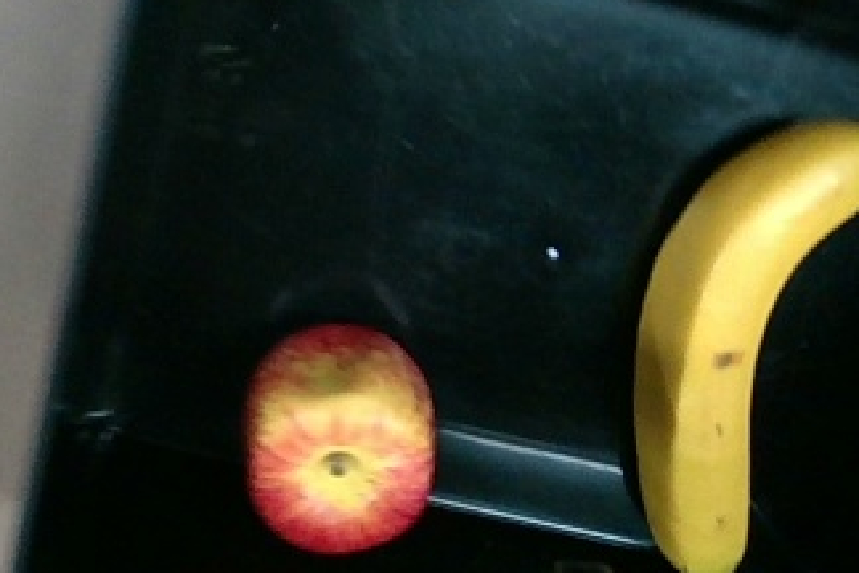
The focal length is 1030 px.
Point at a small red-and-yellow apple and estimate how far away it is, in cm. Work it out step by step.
Pixel: (340, 428)
Edges: (339, 324), (339, 553)
Span in the image = 553 - 324 = 229 px
Physical span ≈ 7.7 cm
Depth = focal length × physical span / span in the image = 1030 × 7.7 / 229 = 34.6 cm
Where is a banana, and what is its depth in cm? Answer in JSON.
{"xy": [812, 176], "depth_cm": 34.4}
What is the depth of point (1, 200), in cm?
38.2
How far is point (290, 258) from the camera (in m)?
0.387
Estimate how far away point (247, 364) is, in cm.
39.9
